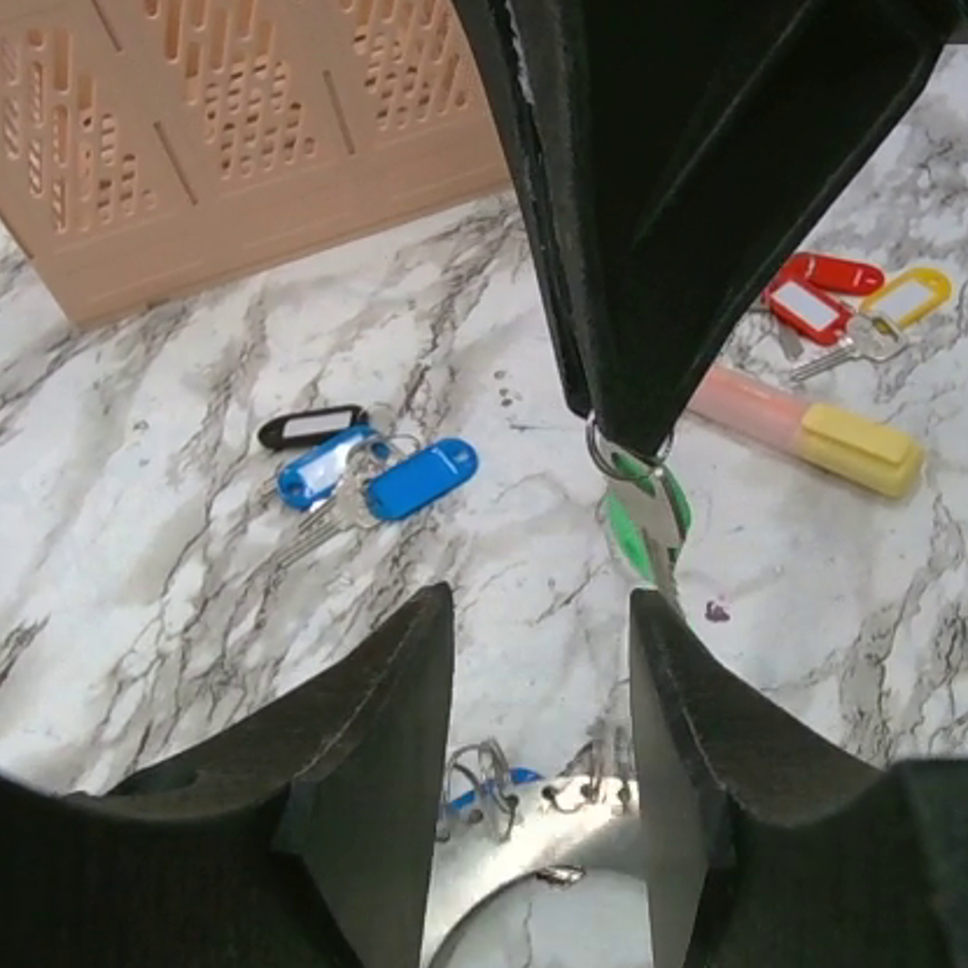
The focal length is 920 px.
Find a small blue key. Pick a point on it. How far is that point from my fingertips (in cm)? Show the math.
Where the fingertips would meet: pixel (540, 610), depth ≈ 14.9 cm
Small blue key: pixel (437, 470), depth ≈ 36.9 cm
Ahead = object depth − fingertip depth = 36.9 − 14.9 = 22.0 cm
Right of the fingertips ≈ -5.1 cm
Down from the fingertips ≈ -2.9 cm
Straight-line distance = √(ahead² + right² + down²) = √(22.0² + (-5.1)² + (-2.9)²) = 22.8 cm
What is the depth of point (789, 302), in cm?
40.9
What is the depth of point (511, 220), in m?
0.48
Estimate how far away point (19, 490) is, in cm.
39.8
